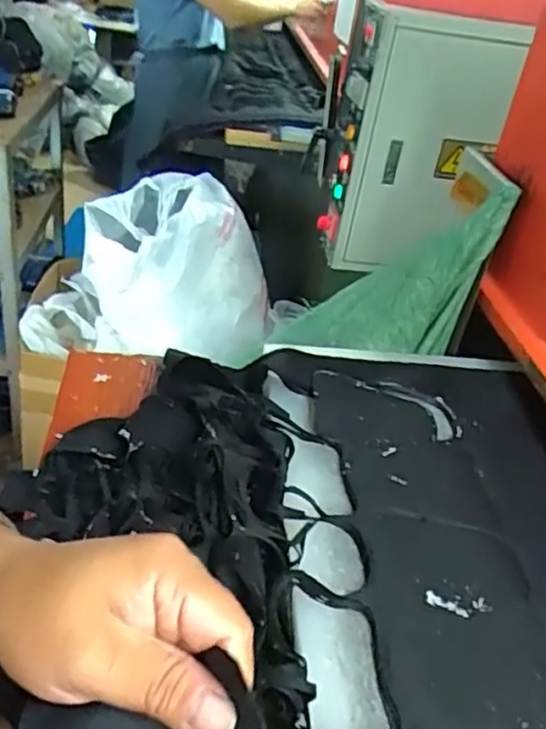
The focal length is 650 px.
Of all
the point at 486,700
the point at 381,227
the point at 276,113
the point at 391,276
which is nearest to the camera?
the point at 486,700

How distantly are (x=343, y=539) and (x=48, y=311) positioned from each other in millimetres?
1116

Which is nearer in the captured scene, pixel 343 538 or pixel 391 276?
pixel 343 538

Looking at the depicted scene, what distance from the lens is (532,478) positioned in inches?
25.01

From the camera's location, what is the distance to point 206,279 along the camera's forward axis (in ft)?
4.652

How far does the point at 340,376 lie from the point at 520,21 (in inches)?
32.00

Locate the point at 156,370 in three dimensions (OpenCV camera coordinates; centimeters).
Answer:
(-13.1, 0.7, 72.6)

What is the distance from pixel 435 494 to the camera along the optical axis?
60.7 cm

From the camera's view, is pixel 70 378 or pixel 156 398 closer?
pixel 156 398

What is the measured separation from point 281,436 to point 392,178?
787 millimetres

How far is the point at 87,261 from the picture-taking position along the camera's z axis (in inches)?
53.65

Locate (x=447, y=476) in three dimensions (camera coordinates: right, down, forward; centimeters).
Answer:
(17.0, 10.9, 63.3)

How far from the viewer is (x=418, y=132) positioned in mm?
1173

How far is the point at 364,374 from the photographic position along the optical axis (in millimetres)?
734

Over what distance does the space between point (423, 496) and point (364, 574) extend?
11.2cm

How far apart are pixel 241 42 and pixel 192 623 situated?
6.531 ft

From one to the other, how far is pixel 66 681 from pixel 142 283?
116.8cm

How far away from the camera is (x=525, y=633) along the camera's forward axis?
1.640 feet

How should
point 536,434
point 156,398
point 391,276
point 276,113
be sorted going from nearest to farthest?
point 156,398 → point 536,434 → point 391,276 → point 276,113

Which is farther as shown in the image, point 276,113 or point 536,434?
point 276,113

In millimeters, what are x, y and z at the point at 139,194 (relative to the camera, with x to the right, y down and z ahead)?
(-326, -414, 1569)

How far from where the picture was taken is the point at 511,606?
51.8 centimetres

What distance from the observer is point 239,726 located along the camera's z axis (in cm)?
22.9
